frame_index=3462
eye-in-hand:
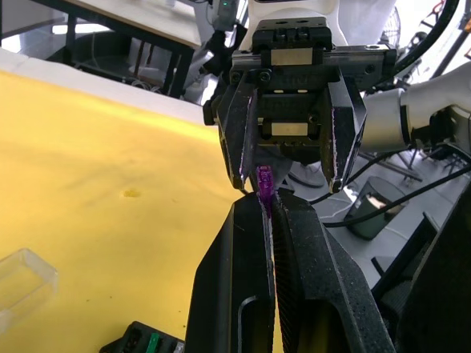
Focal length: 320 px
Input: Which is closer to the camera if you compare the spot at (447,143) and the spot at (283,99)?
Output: the spot at (283,99)
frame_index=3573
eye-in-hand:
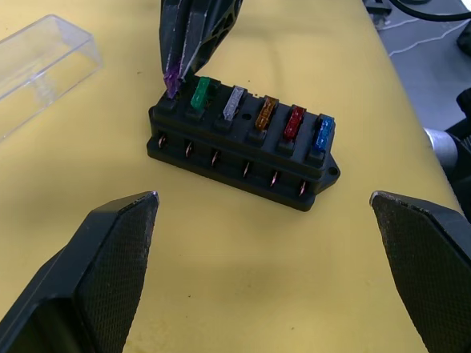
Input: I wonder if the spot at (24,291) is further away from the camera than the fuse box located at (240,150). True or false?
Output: false
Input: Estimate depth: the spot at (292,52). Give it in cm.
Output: 23.6 cm
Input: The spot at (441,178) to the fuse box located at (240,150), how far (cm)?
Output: 12.9 cm
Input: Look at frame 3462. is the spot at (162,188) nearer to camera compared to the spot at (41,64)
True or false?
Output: true
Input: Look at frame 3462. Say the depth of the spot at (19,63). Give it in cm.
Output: 52.5 cm
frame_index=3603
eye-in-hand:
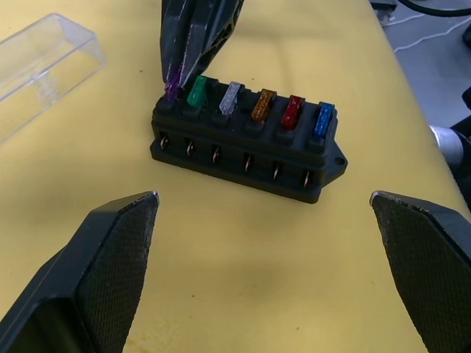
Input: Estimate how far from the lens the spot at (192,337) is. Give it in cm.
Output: 13.0 cm
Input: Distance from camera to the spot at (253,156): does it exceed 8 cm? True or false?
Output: true
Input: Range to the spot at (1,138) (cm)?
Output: 17.4 cm
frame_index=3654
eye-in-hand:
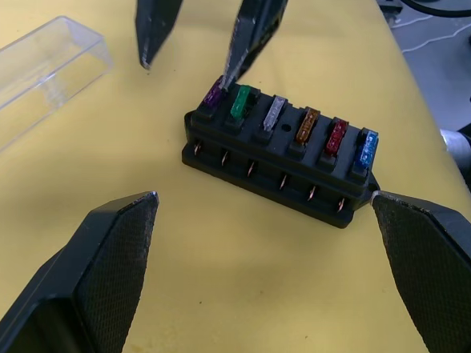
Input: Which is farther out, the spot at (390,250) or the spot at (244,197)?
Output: the spot at (244,197)
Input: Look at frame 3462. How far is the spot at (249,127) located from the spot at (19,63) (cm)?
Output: 57.2 cm
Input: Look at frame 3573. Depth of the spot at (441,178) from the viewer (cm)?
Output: 19.2 cm
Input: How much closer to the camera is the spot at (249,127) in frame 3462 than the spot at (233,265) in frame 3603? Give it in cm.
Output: 2.2 cm
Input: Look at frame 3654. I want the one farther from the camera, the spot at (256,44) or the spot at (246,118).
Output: the spot at (246,118)
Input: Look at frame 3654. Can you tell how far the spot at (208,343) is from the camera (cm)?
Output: 12.3 cm
